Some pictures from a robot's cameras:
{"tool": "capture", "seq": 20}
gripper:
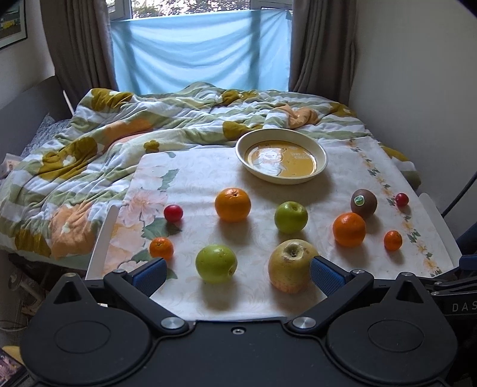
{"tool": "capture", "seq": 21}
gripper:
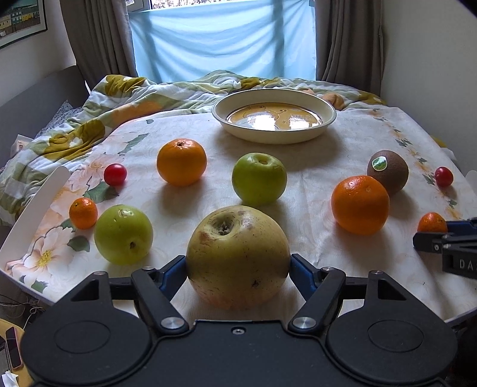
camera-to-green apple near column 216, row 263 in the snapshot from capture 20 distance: 25 centimetres
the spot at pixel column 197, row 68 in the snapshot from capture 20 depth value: 138 centimetres
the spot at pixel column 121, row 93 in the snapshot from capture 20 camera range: 94 centimetres
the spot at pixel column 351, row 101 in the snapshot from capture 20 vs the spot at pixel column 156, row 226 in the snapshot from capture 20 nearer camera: the spot at pixel column 156, row 226 in the snapshot from capture 20
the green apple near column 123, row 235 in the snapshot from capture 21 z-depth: 15 centimetres
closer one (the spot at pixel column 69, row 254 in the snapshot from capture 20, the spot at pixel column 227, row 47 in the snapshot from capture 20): the spot at pixel column 69, row 254 in the snapshot from capture 20
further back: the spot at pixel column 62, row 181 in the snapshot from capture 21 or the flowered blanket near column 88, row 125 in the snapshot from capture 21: the flowered blanket near column 88, row 125 in the snapshot from capture 21
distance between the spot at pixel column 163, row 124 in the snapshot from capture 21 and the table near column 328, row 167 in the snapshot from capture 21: 30 centimetres
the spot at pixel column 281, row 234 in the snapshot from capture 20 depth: 33 centimetres
